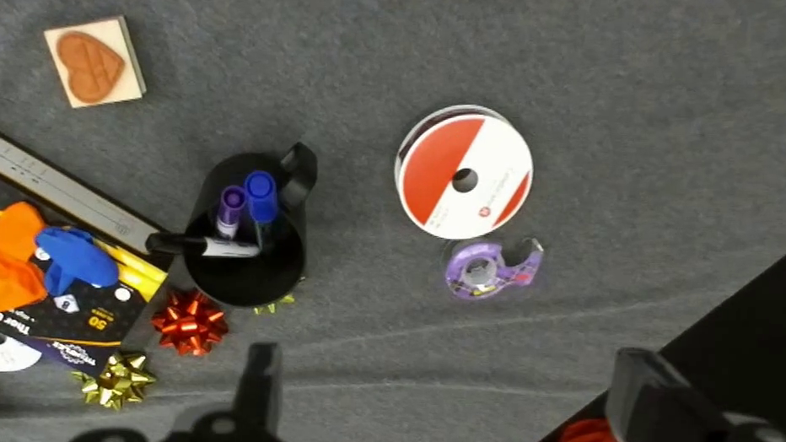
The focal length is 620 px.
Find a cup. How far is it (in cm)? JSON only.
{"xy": [244, 278], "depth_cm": 44.7}
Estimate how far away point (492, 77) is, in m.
0.45
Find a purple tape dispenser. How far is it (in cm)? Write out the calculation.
Position in the image: (481, 271)
Edges: (446, 268), (538, 268)
Size in the image = 538 - 446 = 92 px
Actual size ~ 7.8 cm
Depth = focal length * actual size / size in the image = 620 * 7.8 / 92 = 52.6 cm
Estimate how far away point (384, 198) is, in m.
0.50
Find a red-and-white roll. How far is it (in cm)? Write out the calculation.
Position in the image: (465, 174)
Edges: (413, 221), (510, 125)
Size in the image = sqrt((510 - 413)**2 + (221 - 125)**2) = 136 px
Actual size ~ 9.8 cm
Depth = focal length * actual size / size in the image = 620 * 9.8 / 136 = 44.7 cm
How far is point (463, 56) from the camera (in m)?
0.44
